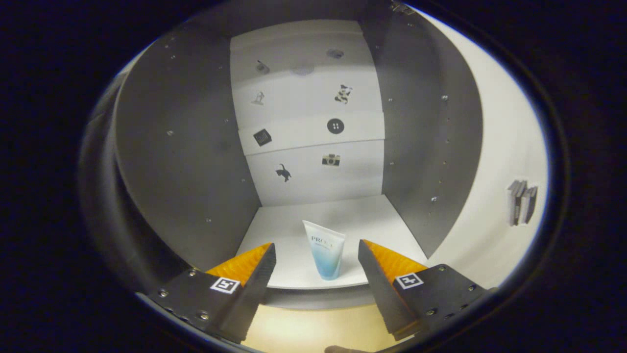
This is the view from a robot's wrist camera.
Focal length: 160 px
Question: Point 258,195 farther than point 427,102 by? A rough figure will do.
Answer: ~27 cm.

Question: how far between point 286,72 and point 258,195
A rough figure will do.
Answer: ~38 cm.

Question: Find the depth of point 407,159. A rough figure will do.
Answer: ~26 cm.

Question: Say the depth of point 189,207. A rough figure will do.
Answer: ~17 cm.

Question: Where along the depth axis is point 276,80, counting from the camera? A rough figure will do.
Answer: ~30 cm.

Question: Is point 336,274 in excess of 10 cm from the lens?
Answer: Yes.

